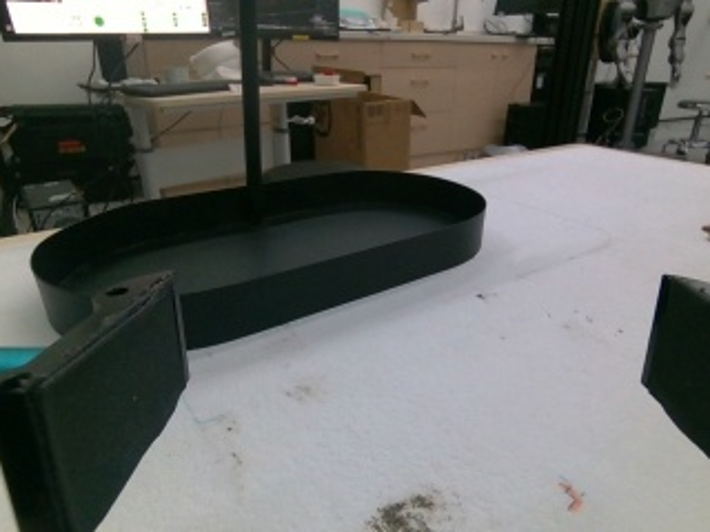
- Let me know the depth of the tray at x=262, y=256. I need it in cm. Roughly is fine.
- 33 centimetres
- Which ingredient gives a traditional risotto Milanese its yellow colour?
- Saffron
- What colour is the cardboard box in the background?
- The cardboard box is brown.
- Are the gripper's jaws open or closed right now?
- They are open.
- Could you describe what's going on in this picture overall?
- A gripper is positioned over a white, somewhat dirty tabletop with a black, round-ended tray on it. Behind it is a cluttered workspace with monitors, light wooden cabinets and a cardboard box.
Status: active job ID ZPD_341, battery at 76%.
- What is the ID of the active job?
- ZPD_341
- How far off is the spot at pixel x=626, y=120 from whoever took this picture? I need it in cm. Roughly is fine.
- 345 centimetres
